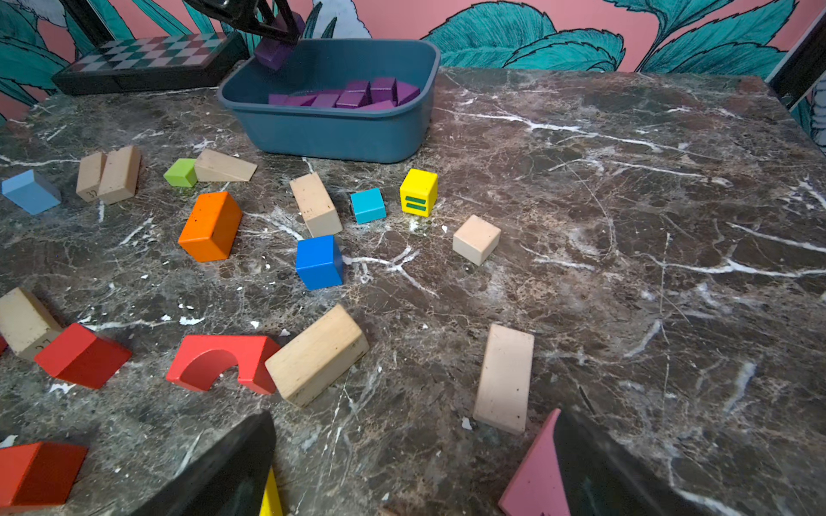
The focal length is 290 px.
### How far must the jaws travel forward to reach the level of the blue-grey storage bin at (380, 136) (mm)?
About 264 mm, forward only.

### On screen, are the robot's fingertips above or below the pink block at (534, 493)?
The robot's fingertips appear above the pink block at (534, 493) in the photo.

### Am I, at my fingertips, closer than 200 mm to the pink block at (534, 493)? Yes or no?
yes

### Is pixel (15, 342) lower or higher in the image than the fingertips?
Pixel (15, 342) is higher in the image.

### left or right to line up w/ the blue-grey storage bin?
From what I can see, left.

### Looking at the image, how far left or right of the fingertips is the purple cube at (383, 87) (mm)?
It's 37 mm left.

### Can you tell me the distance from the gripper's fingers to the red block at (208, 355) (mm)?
171 mm away.

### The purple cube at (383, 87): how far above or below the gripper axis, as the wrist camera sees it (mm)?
114 mm up in the wrist view.

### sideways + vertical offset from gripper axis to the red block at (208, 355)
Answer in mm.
Go 138 mm left and 51 mm down.

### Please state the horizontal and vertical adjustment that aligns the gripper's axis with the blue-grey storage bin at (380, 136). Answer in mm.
You'd move 33 mm left and 65 mm up.

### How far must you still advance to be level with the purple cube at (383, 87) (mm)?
That'd be 370 mm.

